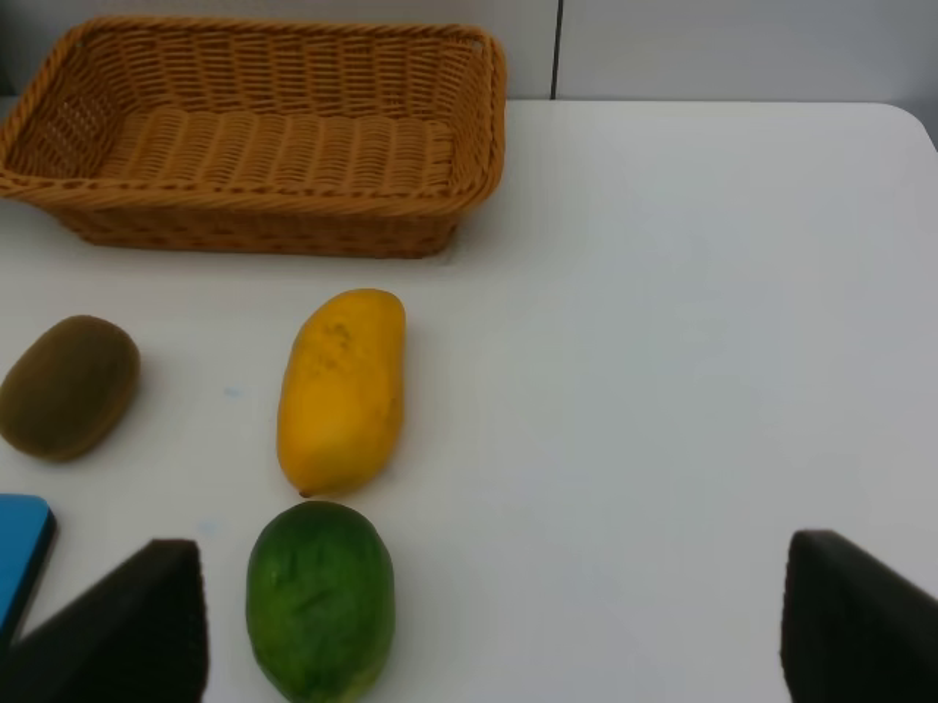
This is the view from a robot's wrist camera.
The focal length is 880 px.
For the next grasp on the mango, shift left or shift right? left
Tell me how much farther the gripper must advance to line up with the mango. Round it. approximately 27 cm
